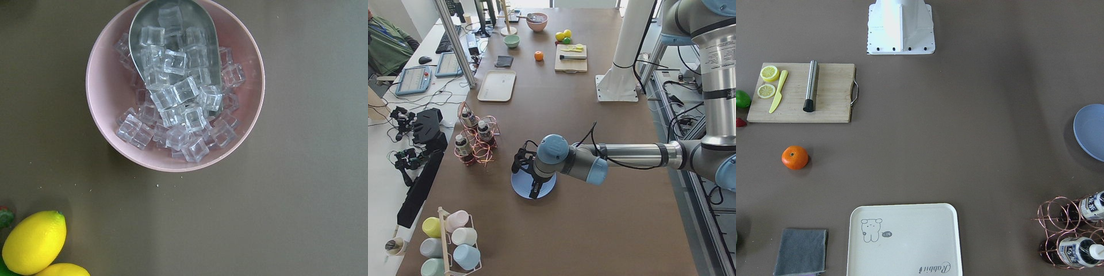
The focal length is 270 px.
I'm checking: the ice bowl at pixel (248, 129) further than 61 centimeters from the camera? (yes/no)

no

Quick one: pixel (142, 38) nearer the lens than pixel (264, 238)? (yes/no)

yes

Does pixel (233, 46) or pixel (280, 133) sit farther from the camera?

pixel (280, 133)

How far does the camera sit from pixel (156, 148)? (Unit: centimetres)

35.1 centimeters

